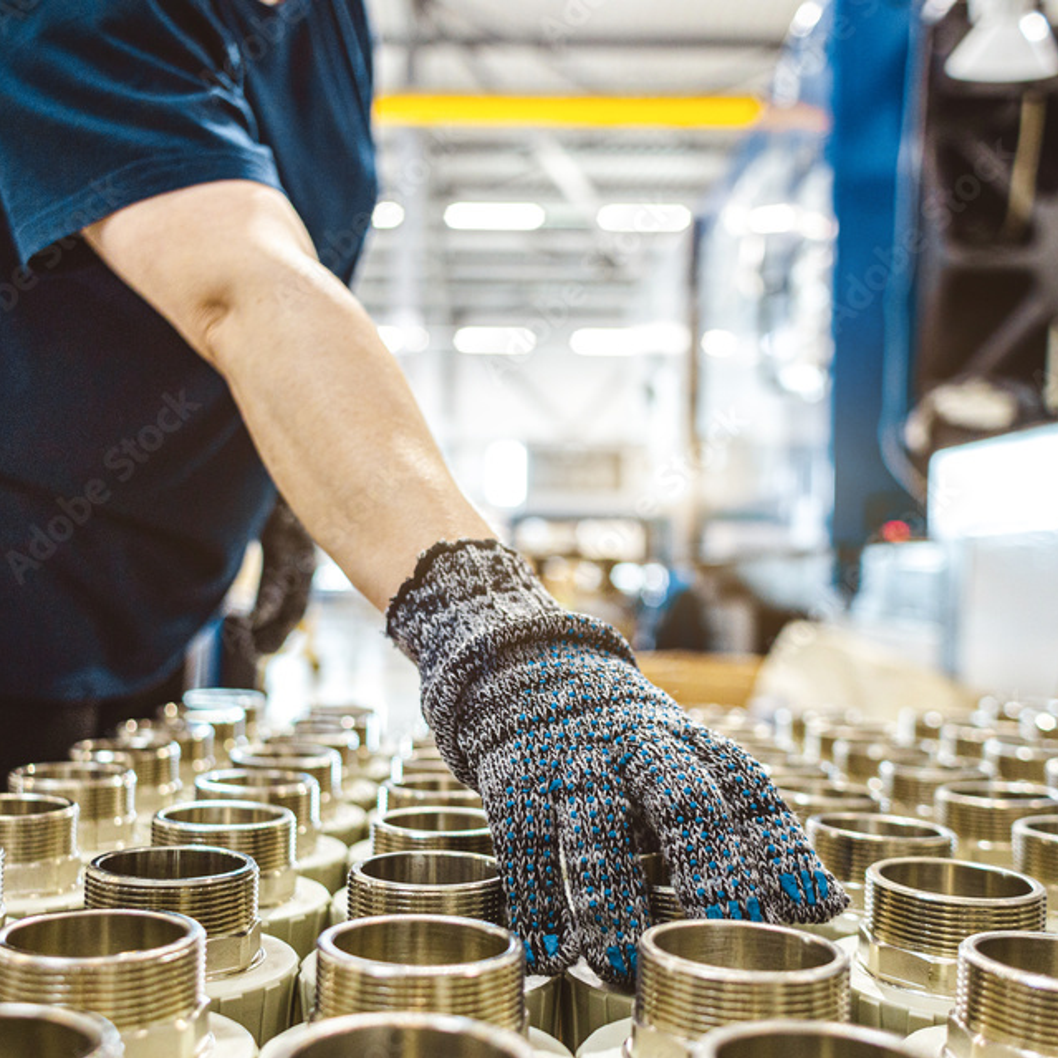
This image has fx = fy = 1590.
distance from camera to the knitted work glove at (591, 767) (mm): 547
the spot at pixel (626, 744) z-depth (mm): 554
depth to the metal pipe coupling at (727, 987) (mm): 449
